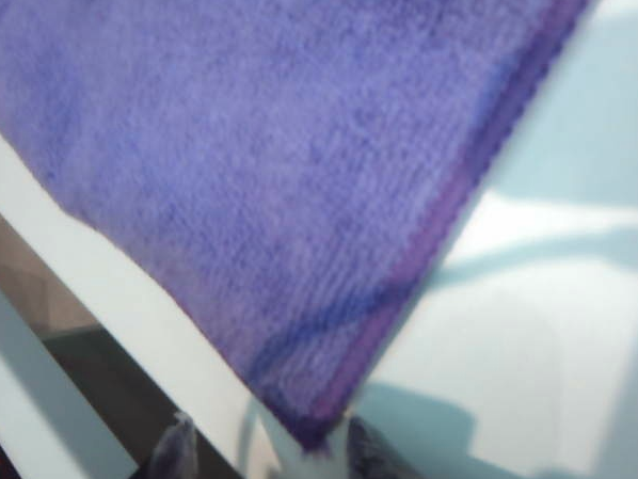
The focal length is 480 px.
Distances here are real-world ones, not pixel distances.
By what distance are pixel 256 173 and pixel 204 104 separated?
2.2 centimetres

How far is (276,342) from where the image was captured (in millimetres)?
110

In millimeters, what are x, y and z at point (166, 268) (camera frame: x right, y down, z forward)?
(-41, 8, 130)

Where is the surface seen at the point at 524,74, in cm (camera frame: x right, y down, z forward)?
(3.2, -2.6, 7.5)

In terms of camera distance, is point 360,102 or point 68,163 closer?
point 360,102

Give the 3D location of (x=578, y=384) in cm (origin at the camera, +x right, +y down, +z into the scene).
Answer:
(4.1, 2.3, 7.7)

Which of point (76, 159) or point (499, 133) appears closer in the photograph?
point (499, 133)

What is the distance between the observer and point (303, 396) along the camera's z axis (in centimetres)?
10.8

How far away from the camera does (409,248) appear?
0.294 feet

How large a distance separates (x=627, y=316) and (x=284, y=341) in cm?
6.6

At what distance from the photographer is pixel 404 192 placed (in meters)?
0.088

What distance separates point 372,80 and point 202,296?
68 mm

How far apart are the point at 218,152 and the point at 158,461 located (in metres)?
0.065

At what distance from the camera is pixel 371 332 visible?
0.318 ft

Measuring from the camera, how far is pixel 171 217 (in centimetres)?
12.6

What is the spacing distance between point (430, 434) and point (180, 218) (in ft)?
0.252

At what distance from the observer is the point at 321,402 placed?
10.6cm

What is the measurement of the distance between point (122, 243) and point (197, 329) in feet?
0.117

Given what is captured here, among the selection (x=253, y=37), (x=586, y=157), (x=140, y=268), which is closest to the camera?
(x=586, y=157)

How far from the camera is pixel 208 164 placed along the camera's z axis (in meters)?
0.115

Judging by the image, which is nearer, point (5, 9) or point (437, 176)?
point (437, 176)

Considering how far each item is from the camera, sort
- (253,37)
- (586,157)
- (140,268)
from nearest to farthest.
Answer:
(586,157)
(253,37)
(140,268)

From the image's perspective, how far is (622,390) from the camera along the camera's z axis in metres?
0.074
